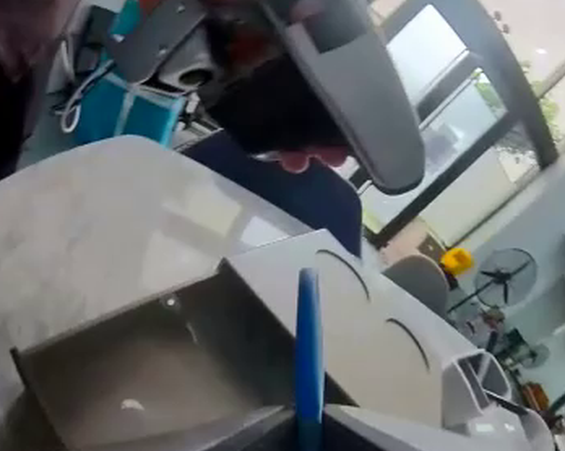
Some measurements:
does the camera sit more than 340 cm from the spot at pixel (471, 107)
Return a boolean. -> false
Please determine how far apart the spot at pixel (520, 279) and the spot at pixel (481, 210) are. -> I get 121 cm.
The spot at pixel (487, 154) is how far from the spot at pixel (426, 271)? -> Around 294 cm.
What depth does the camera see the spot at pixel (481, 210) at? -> It's 280 cm away.
